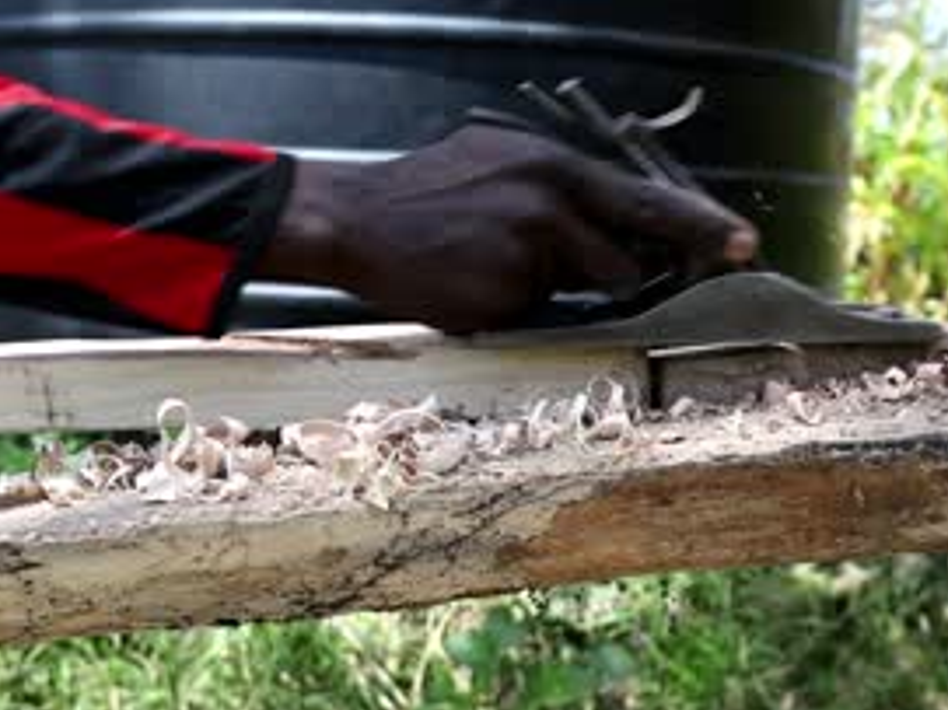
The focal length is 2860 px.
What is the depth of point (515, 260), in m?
1.067
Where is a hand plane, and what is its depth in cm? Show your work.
Position in the image: (676, 295)
Edges: (470, 113), (921, 348)
Size in the image = √((921 − 470)² + (348 − 113)²) = 509 px
Real size ≈ 20.0 cm
Depth = focal length × real size ÷ size in the image = 2860 × 20.0 ÷ 509 = 112.4 cm
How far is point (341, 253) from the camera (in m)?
1.043
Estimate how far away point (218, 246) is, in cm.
103.0
